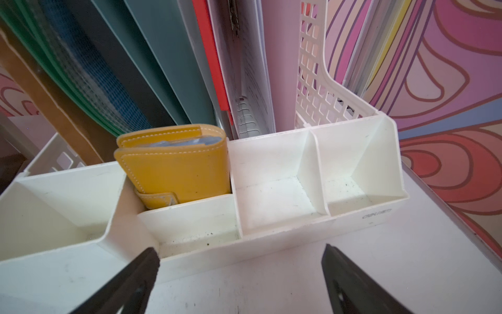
<question>Am I to the right of the white file rack @ (271, 239), meaning I should slide left? Return a boolean.</question>
<answer>false</answer>
<question>Given the gripper's current pointing direction, how far ahead of the fingertips is the white file rack @ (271, 239) (centimeters)? Leave out the unit.</question>
<answer>4.9</answer>
